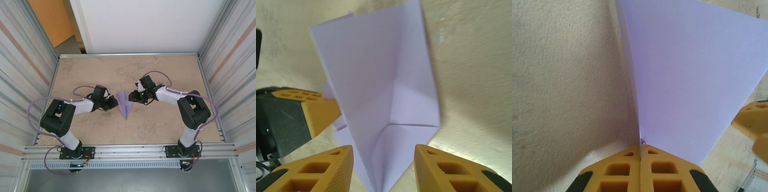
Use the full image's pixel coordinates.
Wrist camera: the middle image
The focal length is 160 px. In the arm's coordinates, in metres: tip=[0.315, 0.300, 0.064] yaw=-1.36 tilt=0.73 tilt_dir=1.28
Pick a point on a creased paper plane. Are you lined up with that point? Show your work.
Creased paper plane: pixel (376, 80)
Where the gripper would land if it went straight down: (423, 127)
Offset right in the image ≈ -0.032 m
Offset up in the image ≈ 0.041 m
Image right, in the arm's axes = (cos(yaw), sin(yaw)) = (cos(-1.36), sin(-1.36)) = (0.209, -0.978)
Image up, in the arm's axes = (-sin(yaw), cos(yaw)) = (0.978, 0.209)
Move = offset right × image right + offset up × image up = -0.032 × (0.209, -0.978) + 0.041 × (0.978, 0.209) = (0.033, 0.040) m
New position = tip + move = (0.315, 0.300) + (0.033, 0.040) = (0.348, 0.340) m
Distance to move = √(0.033² + 0.040²) = 0.052 m
Lined up (within 0.02 m)? 0.052 ≥ 0.02, so no
